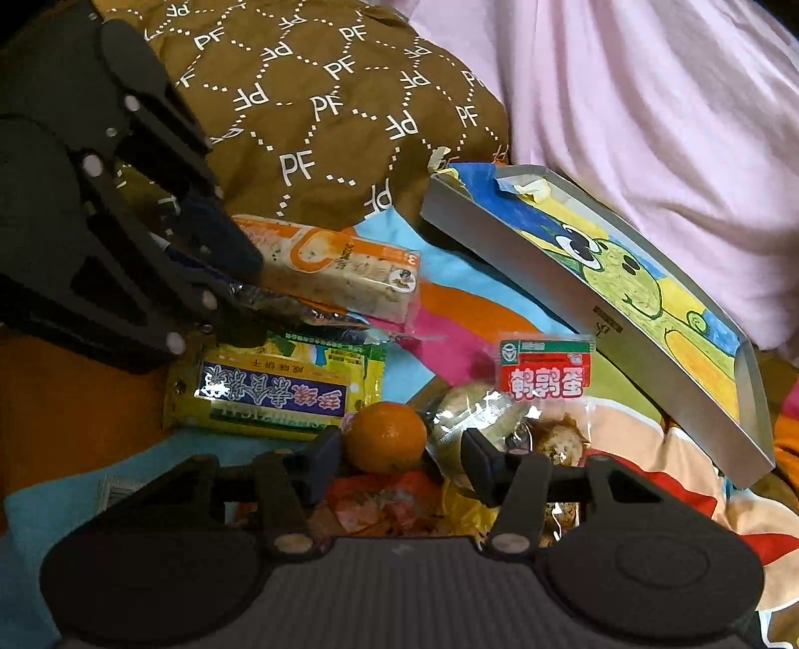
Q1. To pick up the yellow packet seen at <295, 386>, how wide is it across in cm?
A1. 4.6cm

